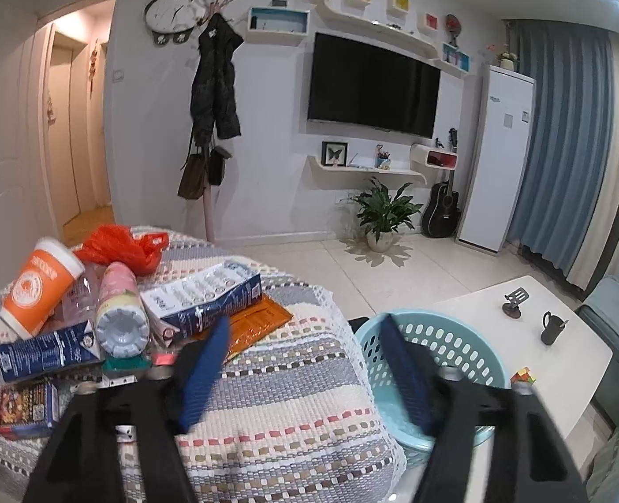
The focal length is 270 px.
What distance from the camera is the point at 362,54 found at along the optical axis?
1472mm

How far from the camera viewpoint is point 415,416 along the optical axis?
67 millimetres

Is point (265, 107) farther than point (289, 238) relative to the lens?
No

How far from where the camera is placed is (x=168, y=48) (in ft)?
3.770

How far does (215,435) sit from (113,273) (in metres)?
0.205

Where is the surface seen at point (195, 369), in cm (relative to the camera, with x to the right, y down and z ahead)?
(-3.6, 3.7, 7.5)

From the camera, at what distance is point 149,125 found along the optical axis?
1.355 m

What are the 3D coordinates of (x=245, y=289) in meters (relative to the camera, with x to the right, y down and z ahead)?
(-0.071, 0.042, 0.294)

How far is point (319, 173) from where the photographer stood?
1878 mm

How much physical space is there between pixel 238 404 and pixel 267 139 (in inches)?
66.73

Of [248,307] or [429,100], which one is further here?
[429,100]

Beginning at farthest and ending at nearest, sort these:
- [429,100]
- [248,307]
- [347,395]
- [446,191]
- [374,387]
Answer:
[446,191], [429,100], [374,387], [248,307], [347,395]

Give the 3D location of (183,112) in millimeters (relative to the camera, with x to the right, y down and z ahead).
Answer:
(-780, -866, 1395)

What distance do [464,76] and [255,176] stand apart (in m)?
2.104

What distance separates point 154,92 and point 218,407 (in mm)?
1780

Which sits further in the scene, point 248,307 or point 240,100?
point 240,100

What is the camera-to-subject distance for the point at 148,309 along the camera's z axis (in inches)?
9.05

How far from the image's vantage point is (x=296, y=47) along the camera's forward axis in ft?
4.581

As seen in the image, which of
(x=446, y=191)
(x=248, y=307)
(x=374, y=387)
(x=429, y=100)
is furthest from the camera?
(x=446, y=191)

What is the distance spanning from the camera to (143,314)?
0.192 meters

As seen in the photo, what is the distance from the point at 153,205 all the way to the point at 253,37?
128.4cm

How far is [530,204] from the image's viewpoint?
198.2cm

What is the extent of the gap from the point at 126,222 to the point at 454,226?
9.227ft
